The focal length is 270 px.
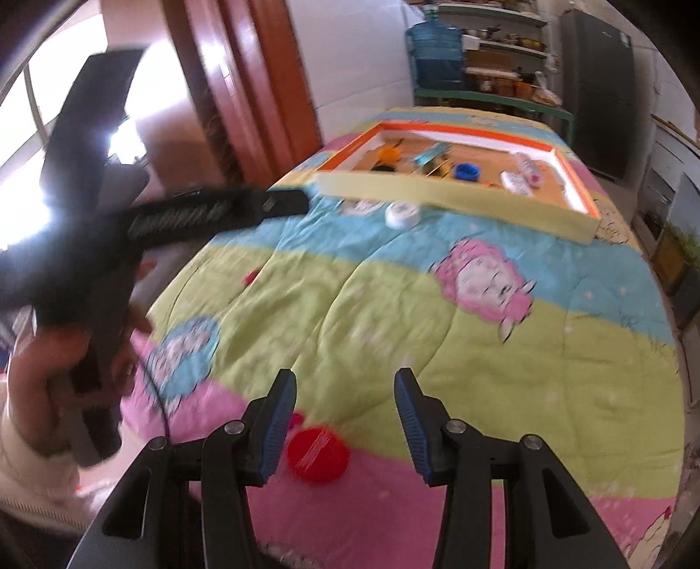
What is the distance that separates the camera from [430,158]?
29.3 cm

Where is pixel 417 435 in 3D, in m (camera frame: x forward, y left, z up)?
(0.077, -0.022, -0.042)

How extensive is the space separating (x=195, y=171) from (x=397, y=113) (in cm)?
54.2

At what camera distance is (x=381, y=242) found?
219 mm

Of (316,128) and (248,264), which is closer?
(248,264)

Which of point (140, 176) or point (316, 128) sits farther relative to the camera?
point (140, 176)

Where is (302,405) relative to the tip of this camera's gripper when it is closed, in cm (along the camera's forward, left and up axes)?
(1.5, 2.7, -2.0)

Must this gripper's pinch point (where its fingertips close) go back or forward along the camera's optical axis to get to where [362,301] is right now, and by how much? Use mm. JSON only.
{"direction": "forward", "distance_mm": 54}

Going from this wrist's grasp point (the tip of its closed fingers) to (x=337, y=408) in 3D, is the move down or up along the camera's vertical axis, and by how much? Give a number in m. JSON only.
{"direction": "down", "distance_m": 0.019}

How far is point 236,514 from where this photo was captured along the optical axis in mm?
42

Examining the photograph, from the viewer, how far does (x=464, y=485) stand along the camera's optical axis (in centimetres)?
5.0

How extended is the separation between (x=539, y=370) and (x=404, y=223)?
0.524 ft

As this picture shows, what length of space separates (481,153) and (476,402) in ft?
1.191

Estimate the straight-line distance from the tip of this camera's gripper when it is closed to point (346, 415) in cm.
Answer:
2.3

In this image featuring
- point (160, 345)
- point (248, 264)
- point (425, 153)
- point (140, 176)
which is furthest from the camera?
point (140, 176)

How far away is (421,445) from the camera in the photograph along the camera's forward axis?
0.071m

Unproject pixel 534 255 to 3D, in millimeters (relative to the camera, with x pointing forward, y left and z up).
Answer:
(180, -154, 41)

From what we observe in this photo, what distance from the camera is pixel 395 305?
176mm

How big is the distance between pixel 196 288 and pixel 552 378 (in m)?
0.294

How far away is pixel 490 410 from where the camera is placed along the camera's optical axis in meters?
0.120

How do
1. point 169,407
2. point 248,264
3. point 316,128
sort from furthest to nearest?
point 316,128, point 248,264, point 169,407

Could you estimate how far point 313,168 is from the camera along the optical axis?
0.361 metres

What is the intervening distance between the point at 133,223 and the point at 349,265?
16.1cm

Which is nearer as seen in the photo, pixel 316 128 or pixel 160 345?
pixel 160 345

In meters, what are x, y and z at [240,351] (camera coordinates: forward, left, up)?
(0.175, 0.075, -0.032)

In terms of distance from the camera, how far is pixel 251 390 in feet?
0.508

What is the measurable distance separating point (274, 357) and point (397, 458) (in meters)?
0.098
